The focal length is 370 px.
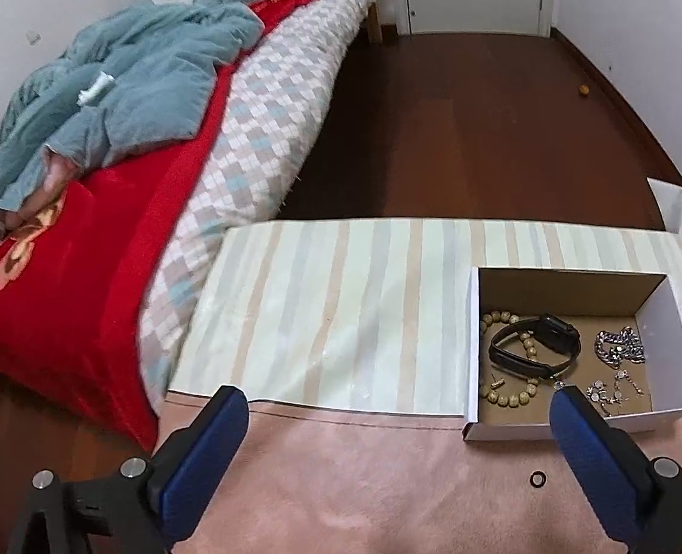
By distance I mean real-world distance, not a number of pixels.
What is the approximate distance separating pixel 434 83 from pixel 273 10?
786 mm

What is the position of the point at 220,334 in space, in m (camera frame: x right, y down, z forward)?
(-0.125, 0.058, 0.369)

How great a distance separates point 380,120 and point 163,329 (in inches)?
47.50

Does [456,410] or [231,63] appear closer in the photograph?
[456,410]

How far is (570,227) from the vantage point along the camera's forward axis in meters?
0.354

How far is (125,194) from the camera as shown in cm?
46.5

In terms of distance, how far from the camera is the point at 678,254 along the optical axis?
0.299 meters

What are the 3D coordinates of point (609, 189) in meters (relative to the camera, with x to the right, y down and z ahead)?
(0.835, -0.285, 0.932)

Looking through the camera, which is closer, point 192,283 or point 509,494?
point 509,494

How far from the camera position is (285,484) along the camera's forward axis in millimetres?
271

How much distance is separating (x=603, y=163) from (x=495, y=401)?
3.810 feet

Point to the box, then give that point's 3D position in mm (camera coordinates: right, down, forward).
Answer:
[670,347], at (264, 58, 211)

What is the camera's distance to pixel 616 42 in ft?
3.349

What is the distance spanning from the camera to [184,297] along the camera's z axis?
15.22 inches

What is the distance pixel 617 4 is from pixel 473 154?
1009mm

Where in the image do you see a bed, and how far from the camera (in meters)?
(89, 256), 0.402 meters

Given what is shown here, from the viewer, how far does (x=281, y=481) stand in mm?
273

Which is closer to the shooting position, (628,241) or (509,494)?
(509,494)

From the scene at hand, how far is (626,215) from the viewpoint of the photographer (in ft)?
2.828
